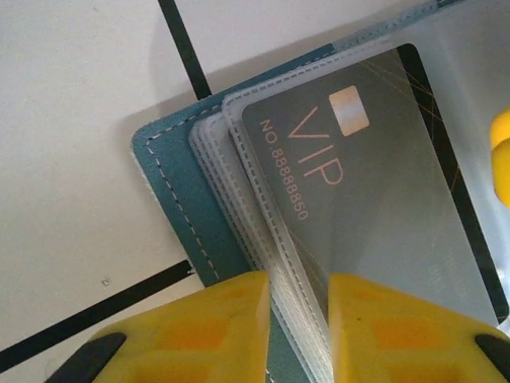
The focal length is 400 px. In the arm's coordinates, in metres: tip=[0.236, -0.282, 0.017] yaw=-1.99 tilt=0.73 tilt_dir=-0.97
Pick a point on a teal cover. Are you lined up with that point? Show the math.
Teal cover: pixel (172, 175)
Where the gripper would land, going straight down: (297, 293)
Gap right in the picture ≈ -0.030 m
Gap up in the picture ≈ 0.027 m
Picture right, in the arm's axes = (cos(yaw), sin(yaw)) = (cos(-1.99), sin(-1.99)) = (-0.407, -0.913)
Picture up, in the arm's axes = (-sin(yaw), cos(yaw)) = (0.913, -0.407)
Move = gap right × picture right + gap up × picture up = -0.030 × (-0.407, -0.913) + 0.027 × (0.913, -0.407) = (0.037, 0.016) m
Target = tip + move = (0.236, -0.282) + (0.037, 0.016) = (0.273, -0.266) m
Length of the move = √(0.037² + 0.016²) = 0.040 m
Lined up (within 0.02 m)? 0.040 ≥ 0.02, so no
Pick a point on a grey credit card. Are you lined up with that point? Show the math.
Grey credit card: pixel (375, 196)
Where the gripper would land, going straight down: (297, 293)
Gap right in the picture ≈ 0.022 m
Gap up in the picture ≈ 0.023 m
Picture right, in the arm's axes = (cos(yaw), sin(yaw)) = (cos(-1.99), sin(-1.99)) = (-0.407, -0.913)
Picture up, in the arm's axes = (-sin(yaw), cos(yaw)) = (0.913, -0.407)
Move = gap right × picture right + gap up × picture up = 0.022 × (-0.407, -0.913) + 0.023 × (0.913, -0.407) = (0.012, -0.029) m
Target = tip + move = (0.236, -0.282) + (0.012, -0.029) = (0.248, -0.311) m
Length of the move = √(0.012² + (-0.029)²) = 0.031 m
Lined up (within 0.02 m)? 0.031 ≥ 0.02, so no
